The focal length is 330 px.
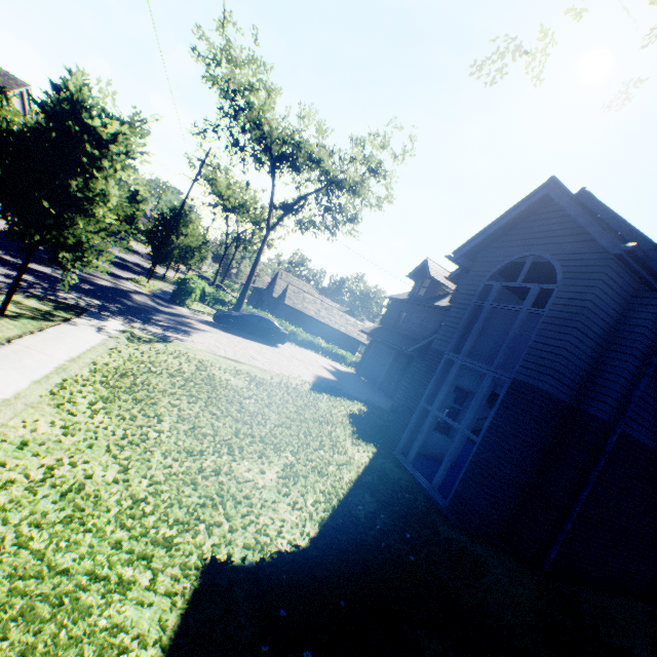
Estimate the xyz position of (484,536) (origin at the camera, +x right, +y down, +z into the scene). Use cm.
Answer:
(349, 466, 736)

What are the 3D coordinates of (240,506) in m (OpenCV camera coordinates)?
(-1.52, 3.08, 5.69)

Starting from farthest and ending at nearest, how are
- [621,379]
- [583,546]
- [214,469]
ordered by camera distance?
[583,546] → [621,379] → [214,469]

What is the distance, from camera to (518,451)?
7.24 meters

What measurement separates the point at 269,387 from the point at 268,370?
250 centimetres

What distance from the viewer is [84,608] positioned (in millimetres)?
3219

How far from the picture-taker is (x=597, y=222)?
23.1 ft

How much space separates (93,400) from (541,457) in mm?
9931

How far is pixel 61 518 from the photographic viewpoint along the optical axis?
4.04 meters

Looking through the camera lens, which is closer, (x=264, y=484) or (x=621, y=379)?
(x=264, y=484)

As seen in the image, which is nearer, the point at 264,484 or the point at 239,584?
the point at 239,584

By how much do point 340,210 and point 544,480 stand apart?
23.1m

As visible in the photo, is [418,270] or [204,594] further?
[418,270]

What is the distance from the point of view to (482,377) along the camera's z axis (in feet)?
40.5

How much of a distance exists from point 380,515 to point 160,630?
14.9 ft

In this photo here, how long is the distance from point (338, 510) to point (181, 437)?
11.7ft

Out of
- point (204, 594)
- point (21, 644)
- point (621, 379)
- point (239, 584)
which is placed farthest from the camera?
point (621, 379)

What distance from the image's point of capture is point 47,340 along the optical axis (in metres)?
8.32

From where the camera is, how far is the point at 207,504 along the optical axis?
17.5ft

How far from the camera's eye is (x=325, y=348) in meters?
35.9

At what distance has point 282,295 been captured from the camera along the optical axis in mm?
41000

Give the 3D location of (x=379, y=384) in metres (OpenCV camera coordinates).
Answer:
(3.69, 4.06, 23.83)

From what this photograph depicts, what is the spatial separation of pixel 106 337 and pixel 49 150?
17.3ft
